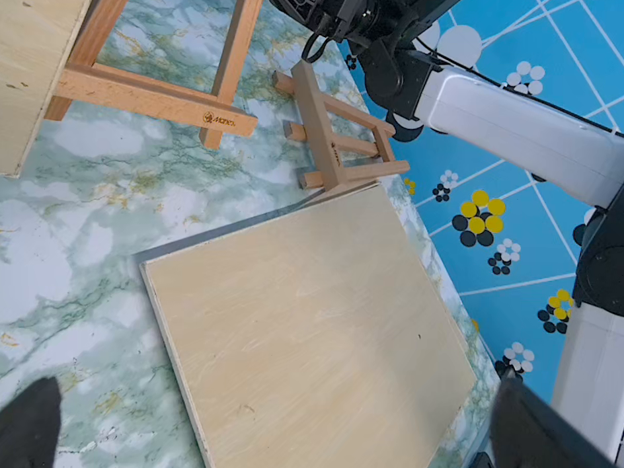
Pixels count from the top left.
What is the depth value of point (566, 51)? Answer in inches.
27.8in
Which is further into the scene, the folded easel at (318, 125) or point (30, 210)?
the folded easel at (318, 125)
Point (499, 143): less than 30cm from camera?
no
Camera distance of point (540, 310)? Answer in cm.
81.6cm
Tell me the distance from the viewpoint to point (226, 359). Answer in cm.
41.7cm
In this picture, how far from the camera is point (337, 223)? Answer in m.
0.631m
